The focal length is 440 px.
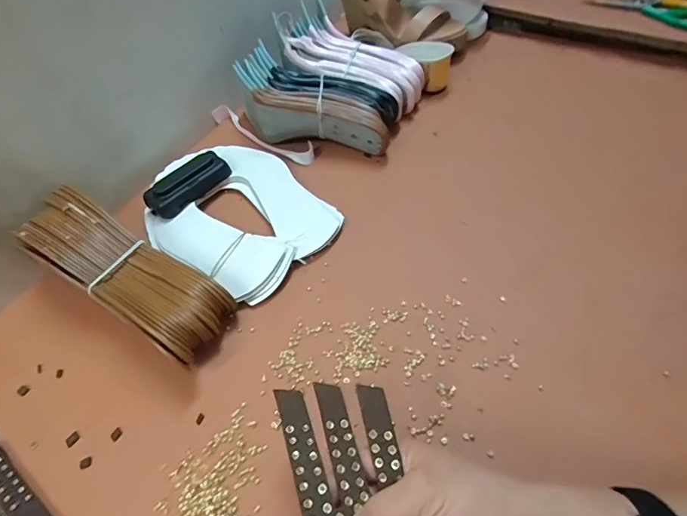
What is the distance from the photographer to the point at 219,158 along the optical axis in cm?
55.9

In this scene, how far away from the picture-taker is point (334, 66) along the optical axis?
0.598 meters

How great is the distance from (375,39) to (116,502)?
70.2cm

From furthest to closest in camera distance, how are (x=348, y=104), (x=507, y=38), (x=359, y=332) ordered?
1. (x=507, y=38)
2. (x=348, y=104)
3. (x=359, y=332)

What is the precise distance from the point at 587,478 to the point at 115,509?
0.371m

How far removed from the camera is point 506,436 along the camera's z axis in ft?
1.173

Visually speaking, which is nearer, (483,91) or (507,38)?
(507,38)

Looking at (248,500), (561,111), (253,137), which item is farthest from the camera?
(561,111)

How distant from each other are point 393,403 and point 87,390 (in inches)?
11.53

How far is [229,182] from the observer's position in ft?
1.841

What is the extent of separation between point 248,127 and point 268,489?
0.479m

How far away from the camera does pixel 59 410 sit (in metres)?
0.414

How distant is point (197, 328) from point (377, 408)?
0.194 m

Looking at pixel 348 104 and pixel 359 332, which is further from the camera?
pixel 348 104

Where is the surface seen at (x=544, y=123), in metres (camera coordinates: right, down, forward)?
(0.392, -0.262, 0.844)

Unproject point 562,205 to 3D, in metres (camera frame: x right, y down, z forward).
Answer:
(0.496, -0.119, 0.985)

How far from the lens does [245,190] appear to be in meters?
0.549

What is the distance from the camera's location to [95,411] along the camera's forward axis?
0.411 m

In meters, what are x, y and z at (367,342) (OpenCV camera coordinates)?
(0.023, 0.081, 0.419)

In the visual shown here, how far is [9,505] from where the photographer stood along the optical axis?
1.185 feet

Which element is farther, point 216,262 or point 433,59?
point 433,59

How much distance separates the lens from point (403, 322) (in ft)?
1.400

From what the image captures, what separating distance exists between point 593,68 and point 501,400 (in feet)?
1.973
